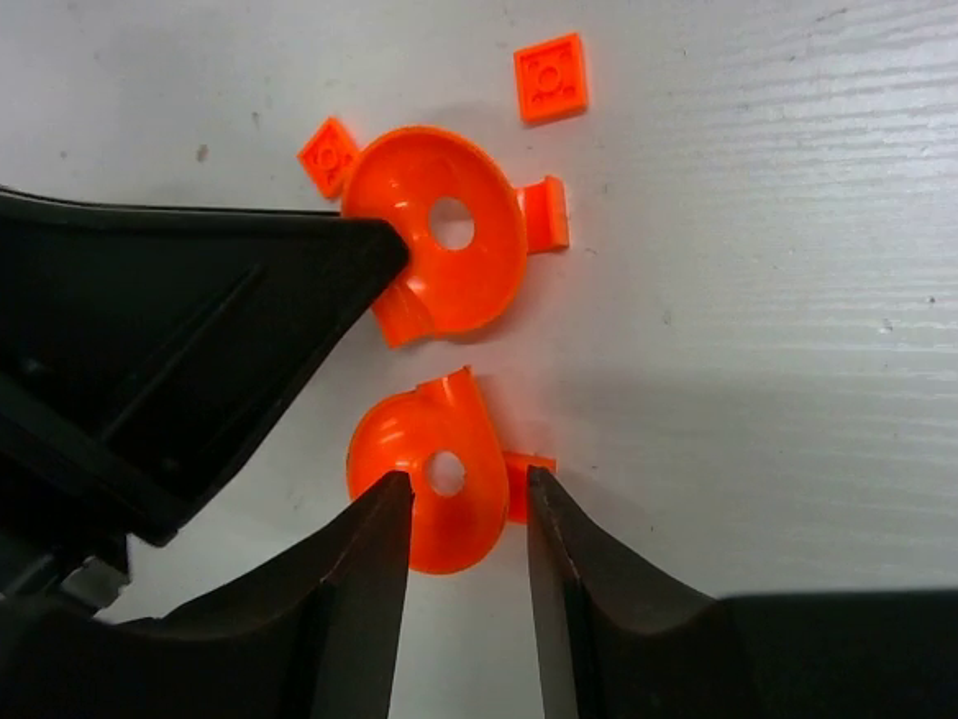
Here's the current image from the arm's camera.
The left/right gap between the gripper fingers and the orange lego brick at pixel <543, 197> measures 18mm right.
The left/right gap between the gripper fingers and the orange square at pixel <550, 69> measures 20mm right.
Counting only the direction the gripper points, the orange lego brick at pixel <543, 197> is ahead of the jaw tips by 54mm.
Depth-wise, along the approach, the orange square at pixel <550, 69> lies in front of the fingers by 75mm.
